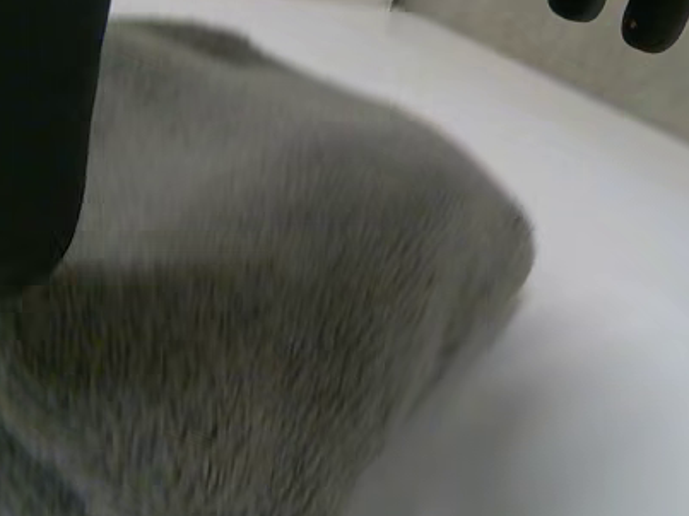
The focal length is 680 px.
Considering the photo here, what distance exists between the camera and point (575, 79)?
0.70 metres

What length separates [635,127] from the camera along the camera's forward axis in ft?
2.09

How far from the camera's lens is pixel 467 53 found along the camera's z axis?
2.359 ft

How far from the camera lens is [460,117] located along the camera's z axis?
1.814ft
